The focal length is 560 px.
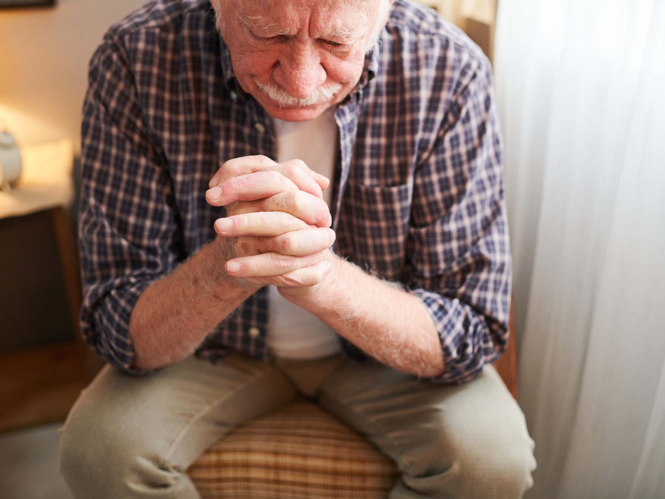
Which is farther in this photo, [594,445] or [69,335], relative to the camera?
[69,335]

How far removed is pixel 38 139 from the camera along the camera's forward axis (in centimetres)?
208

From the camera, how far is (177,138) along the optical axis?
1.04 meters

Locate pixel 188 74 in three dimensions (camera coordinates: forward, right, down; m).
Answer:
(1.04, -0.27, -0.33)

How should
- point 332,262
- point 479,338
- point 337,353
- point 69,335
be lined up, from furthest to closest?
1. point 69,335
2. point 337,353
3. point 479,338
4. point 332,262

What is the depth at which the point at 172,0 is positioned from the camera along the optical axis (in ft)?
3.60

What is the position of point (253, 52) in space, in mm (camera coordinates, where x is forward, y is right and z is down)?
(829, -117, -293)

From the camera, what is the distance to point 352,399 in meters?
1.13

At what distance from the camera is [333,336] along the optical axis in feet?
3.84

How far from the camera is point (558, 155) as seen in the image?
117 centimetres

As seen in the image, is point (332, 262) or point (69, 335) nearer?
point (332, 262)

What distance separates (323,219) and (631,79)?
620 millimetres

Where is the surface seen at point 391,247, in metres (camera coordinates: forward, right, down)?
(1.09, 0.11, 0.00)

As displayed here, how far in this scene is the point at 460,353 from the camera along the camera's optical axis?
1001 millimetres

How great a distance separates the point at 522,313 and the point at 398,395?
20.2 inches

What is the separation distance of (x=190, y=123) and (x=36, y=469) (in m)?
1.22

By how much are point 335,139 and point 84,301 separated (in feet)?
1.80

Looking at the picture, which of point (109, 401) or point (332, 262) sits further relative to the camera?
point (109, 401)

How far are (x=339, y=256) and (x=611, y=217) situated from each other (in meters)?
0.51

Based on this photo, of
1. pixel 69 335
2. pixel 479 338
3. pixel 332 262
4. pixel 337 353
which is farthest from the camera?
pixel 69 335

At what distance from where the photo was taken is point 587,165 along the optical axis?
108 cm

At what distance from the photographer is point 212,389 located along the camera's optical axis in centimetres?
110

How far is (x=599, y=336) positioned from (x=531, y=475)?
42 centimetres
